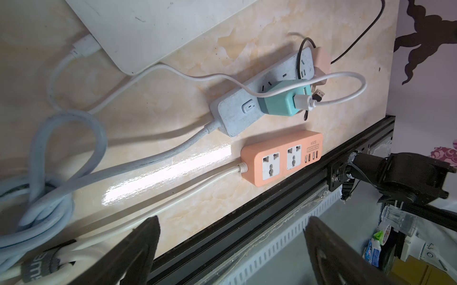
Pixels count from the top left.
Operator: Are my fingertips within 3 inches of the white laptop at [148, 24]? (yes/no)
Robot: No
